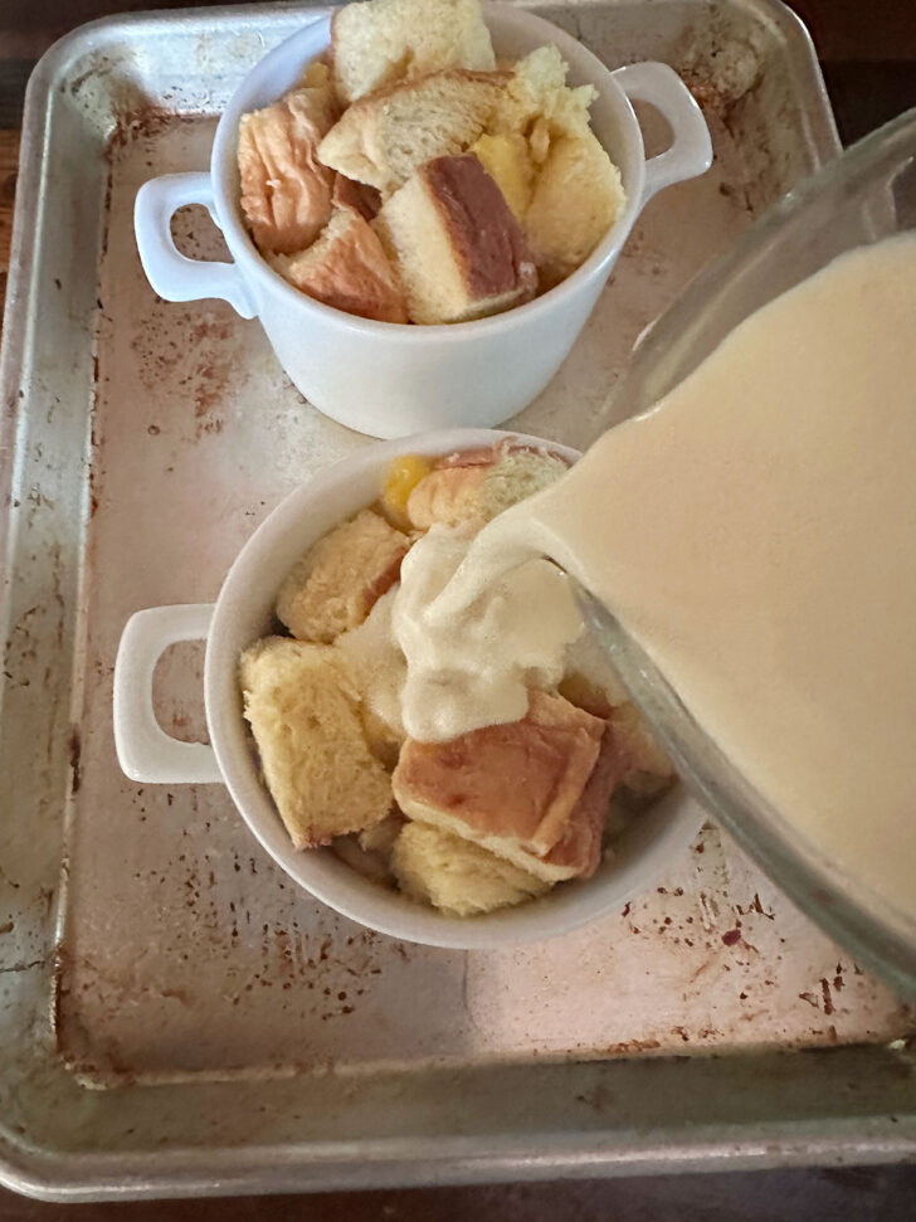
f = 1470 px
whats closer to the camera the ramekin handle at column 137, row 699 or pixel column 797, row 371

Pixel column 797, row 371

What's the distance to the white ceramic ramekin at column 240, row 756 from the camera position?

Approximately 31 centimetres

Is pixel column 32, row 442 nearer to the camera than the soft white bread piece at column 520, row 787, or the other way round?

The soft white bread piece at column 520, row 787

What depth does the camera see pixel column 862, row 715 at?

Approximately 24 centimetres

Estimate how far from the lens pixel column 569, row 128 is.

Approximately 33 centimetres

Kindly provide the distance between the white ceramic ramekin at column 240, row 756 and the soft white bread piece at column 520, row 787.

Approximately 6 centimetres

